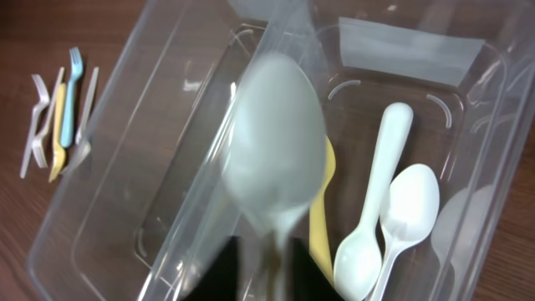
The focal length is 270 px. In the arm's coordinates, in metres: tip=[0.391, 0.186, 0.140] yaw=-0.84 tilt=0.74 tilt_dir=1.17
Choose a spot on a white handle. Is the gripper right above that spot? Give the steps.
White handle: pixel (396, 120)
Going straight down, the gripper lands at: (327, 229)
Offset right in the image ≈ 0.059 m
Offset up in the image ≈ 0.085 m
Image right, in the arm's axes = (cos(yaw), sin(yaw)) = (cos(-0.84), sin(-0.84)) = (0.667, -0.745)
Image up, in the arm's axes = (-sin(yaw), cos(yaw)) = (0.745, 0.667)
Move = offset right × image right + offset up × image up = 0.059 × (0.667, -0.745) + 0.085 × (0.745, 0.667) = (0.103, 0.013) m
New position = tip + move = (0.391, 0.186) + (0.103, 0.013) = (0.494, 0.199) m
Length of the move = √(0.103² + 0.013²) = 0.104 m
Lined up (within 0.02 m)? 0.104 ≥ 0.02, so no
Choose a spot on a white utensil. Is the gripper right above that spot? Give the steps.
White utensil: pixel (410, 211)
Going straight down, the gripper lands at: (327, 229)
Offset right in the image ≈ 0.061 m
Offset up in the image ≈ 0.015 m
Image right, in the arm's axes = (cos(yaw), sin(yaw)) = (cos(-0.84), sin(-0.84)) = (0.667, -0.745)
Image up, in the arm's axes = (-sin(yaw), cos(yaw)) = (0.745, 0.667)
Move = offset right × image right + offset up × image up = 0.061 × (0.667, -0.745) + 0.015 × (0.745, 0.667) = (0.052, -0.035) m
New position = tip + move = (0.391, 0.186) + (0.052, -0.035) = (0.443, 0.151) m
Length of the move = √(0.052² + (-0.035)²) = 0.063 m
Lined up (within 0.02 m)? 0.063 ≥ 0.02, so no
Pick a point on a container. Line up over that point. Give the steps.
Container: pixel (144, 218)
Going straight down, the gripper lands at: (327, 229)
Offset right in the image ≈ -0.211 m
Offset up in the image ≈ 0.005 m
Image right, in the arm's axes = (cos(yaw), sin(yaw)) = (cos(-0.84), sin(-0.84)) = (0.667, -0.745)
Image up, in the arm's axes = (-sin(yaw), cos(yaw)) = (0.745, 0.667)
Move = offset right × image right + offset up × image up = -0.211 × (0.667, -0.745) + 0.005 × (0.745, 0.667) = (-0.137, 0.161) m
New position = tip + move = (0.391, 0.186) + (-0.137, 0.161) = (0.254, 0.347) m
Length of the move = √((-0.137)² + 0.161²) = 0.211 m
Lined up to begin with (within 0.02 m)? 0.211 ≥ 0.02, so no
